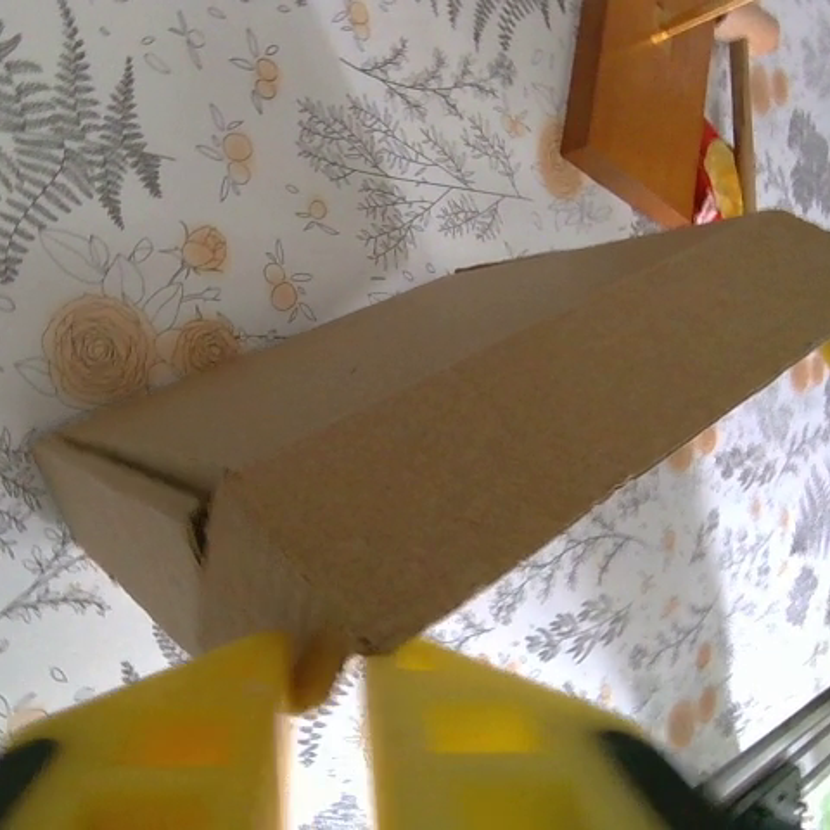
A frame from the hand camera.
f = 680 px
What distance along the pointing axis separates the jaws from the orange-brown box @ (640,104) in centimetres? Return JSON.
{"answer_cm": 37.6}
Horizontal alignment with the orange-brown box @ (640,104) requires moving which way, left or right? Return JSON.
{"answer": "right"}
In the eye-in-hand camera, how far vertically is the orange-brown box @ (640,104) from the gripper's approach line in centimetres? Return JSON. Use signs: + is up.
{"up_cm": 6.5}
